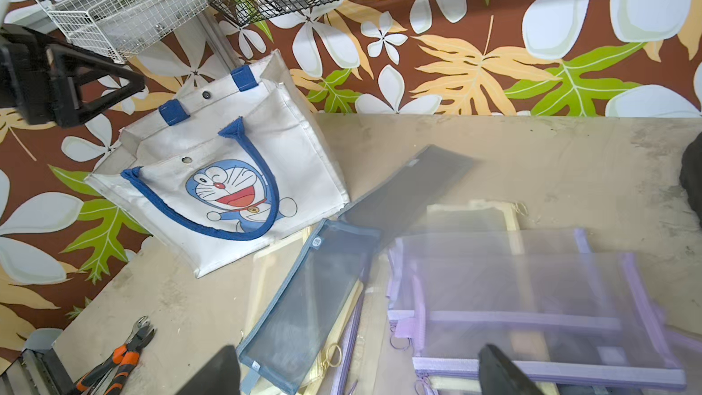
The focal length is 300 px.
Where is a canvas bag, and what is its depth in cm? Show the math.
Position in the image: (301, 155)
Endpoints: (125, 212), (316, 122)
Apparent size = √((316 - 125)² + (212 - 122)²) = 211 px
Actual size ≈ 31.3 cm
Distance = focal length × actual size / apparent size = 300 × 31.3 / 211 = 44.5 cm
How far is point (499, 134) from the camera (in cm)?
54.2
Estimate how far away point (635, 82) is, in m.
0.453
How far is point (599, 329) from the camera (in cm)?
28.3
